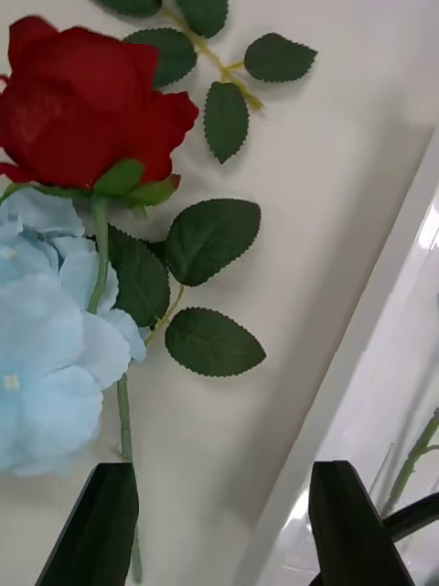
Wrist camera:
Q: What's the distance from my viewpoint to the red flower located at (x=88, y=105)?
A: 5.2 inches
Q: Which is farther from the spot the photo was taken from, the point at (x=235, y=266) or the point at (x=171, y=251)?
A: the point at (x=235, y=266)
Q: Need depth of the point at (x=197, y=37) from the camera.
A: 7.9 inches
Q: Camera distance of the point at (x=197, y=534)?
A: 9.5 inches
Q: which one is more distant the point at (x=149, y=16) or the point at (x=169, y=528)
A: the point at (x=169, y=528)
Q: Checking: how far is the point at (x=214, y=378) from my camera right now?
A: 9.0 inches
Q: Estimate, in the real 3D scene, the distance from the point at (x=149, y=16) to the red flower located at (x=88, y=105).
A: 4.1 inches
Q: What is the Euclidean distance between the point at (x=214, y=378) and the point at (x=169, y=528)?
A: 4.2 inches
